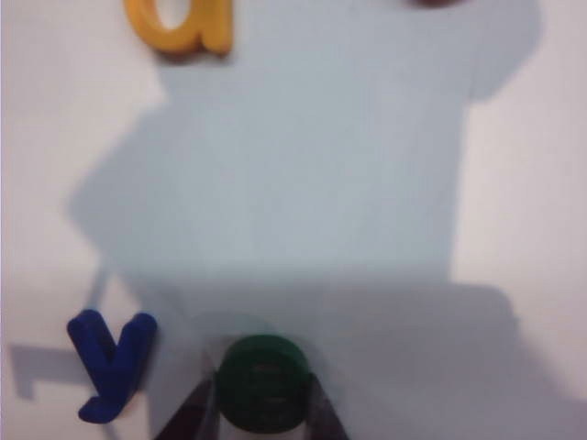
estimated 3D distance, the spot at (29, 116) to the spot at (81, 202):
24 mm
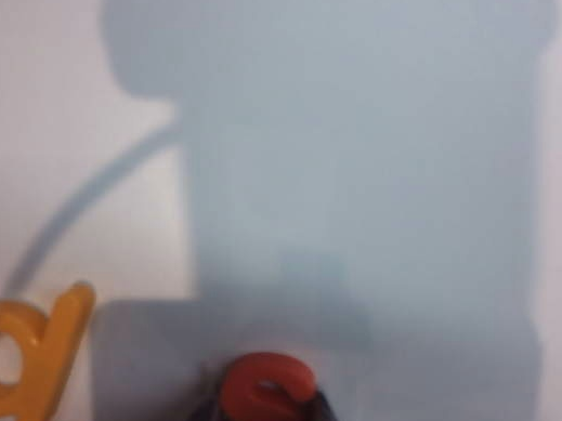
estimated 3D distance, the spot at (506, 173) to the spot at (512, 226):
10 mm
